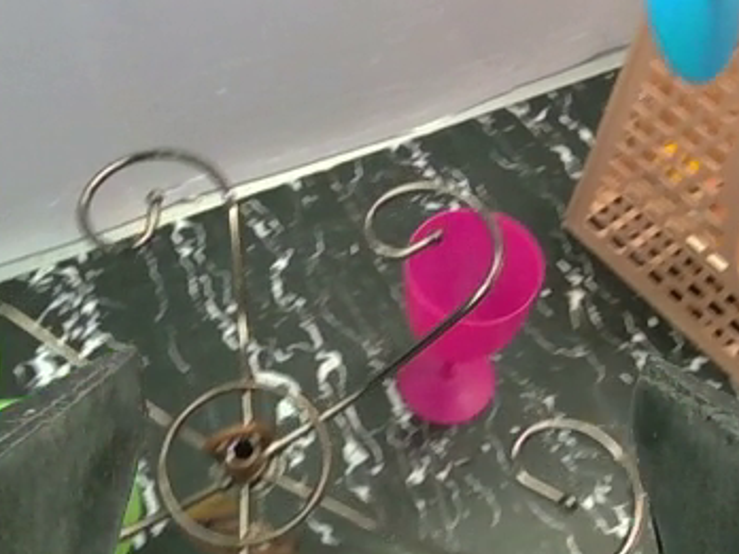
In this image, the depth of the point at 680,170 is roughly 581 millimetres.
The image puts the point at 151,381 at a depth of 637 millimetres.
A straight line from the point at 576,493 to the point at 73,15 would be 485 millimetres long.
The point at 73,15 sits 565 millimetres from the camera.
Between the point at 217,427 and the point at 680,92, the distance is 401 millimetres.
